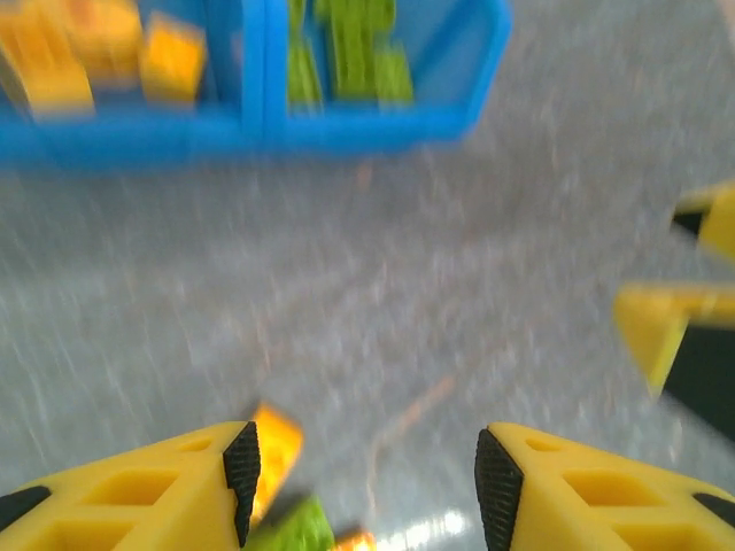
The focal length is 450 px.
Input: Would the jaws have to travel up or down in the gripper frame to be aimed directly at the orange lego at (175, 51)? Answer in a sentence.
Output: To aim directly at the orange lego at (175, 51), the end effector must shift, in its own frame, up.
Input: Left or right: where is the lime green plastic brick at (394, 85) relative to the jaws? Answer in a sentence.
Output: Relative to my fingers, the lime green plastic brick at (394, 85) is on my right.
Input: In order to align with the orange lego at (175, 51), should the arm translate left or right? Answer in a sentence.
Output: To line up with the orange lego at (175, 51), the gripper must shift left.
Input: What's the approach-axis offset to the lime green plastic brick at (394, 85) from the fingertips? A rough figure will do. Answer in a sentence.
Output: Projected onto the approach axis, the distance from the fingertips to the lime green plastic brick at (394, 85) comes to 316 mm.
